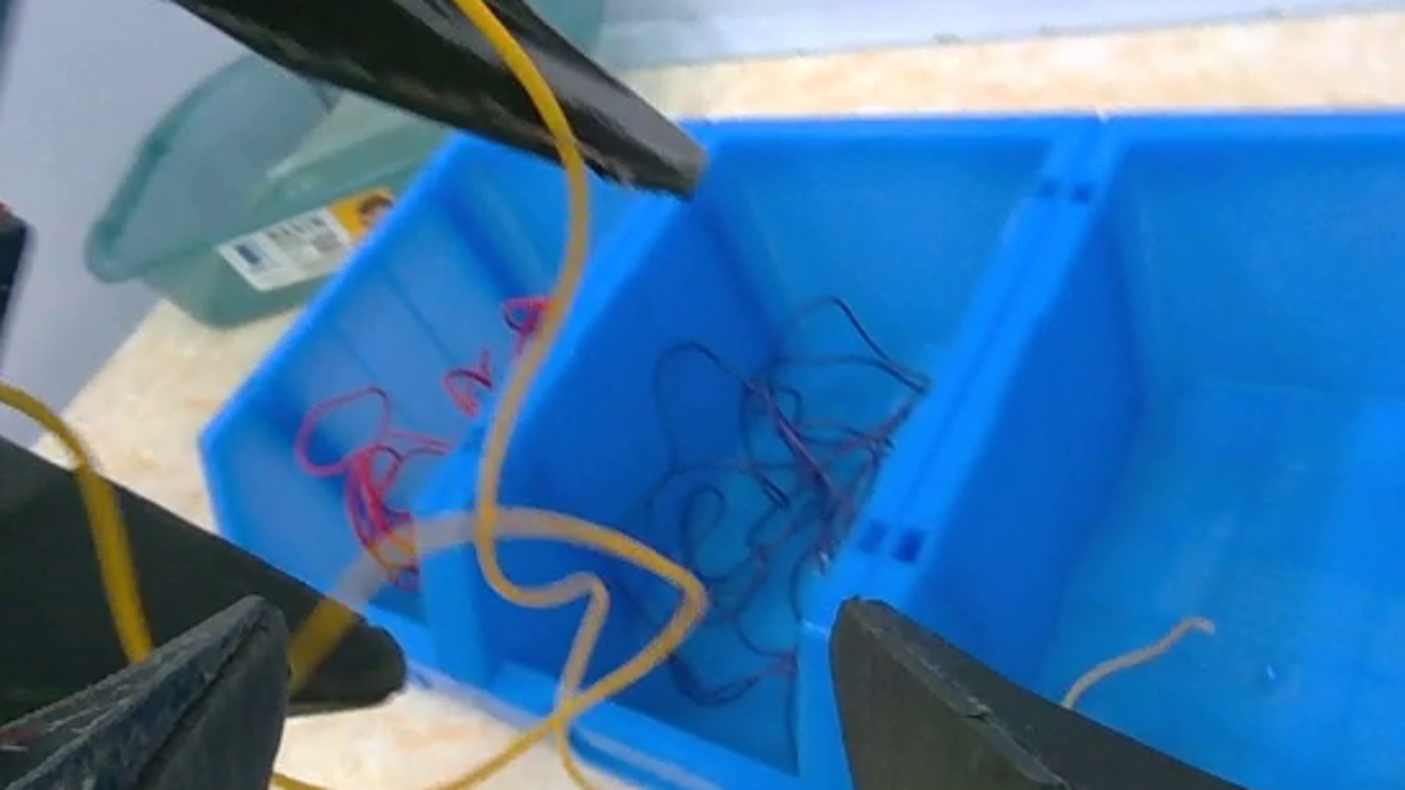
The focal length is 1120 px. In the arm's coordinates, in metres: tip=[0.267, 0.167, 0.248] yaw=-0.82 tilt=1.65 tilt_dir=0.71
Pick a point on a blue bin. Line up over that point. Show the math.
Blue bin: at (1311, 431)
Where the gripper would land: (565, 619)
Offset right in the image ≈ 0.171 m
Offset up in the image ≈ 0.181 m
Image right, in the arm's axes = (cos(yaw), sin(yaw)) = (cos(-0.82), sin(-0.82)) = (0.682, -0.731)
Image up, in the arm's axes = (-sin(yaw), cos(yaw)) = (0.731, 0.682)
Move = offset right · image right + offset up · image up = 0.171 · (0.682, -0.731) + 0.181 · (0.731, 0.682) = (0.249, -0.002) m
Goal = tip + move = (0.267, 0.167) + (0.249, -0.002) = (0.516, 0.165) m
Distance to move = √(0.249² + (-0.002)²) = 0.249 m
Lined up to begin with (within 0.02 m)? 0.249 ≥ 0.02, so no
